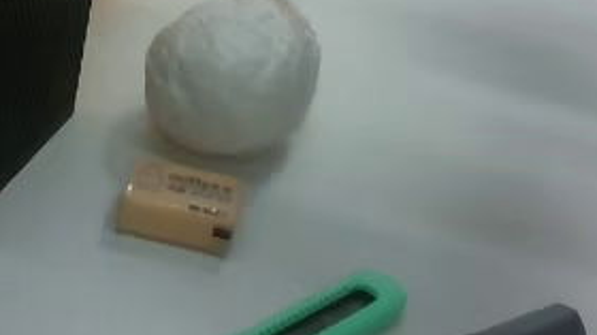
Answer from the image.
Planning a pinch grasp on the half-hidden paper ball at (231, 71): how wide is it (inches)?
2.0
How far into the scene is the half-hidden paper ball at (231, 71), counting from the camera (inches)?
14.4
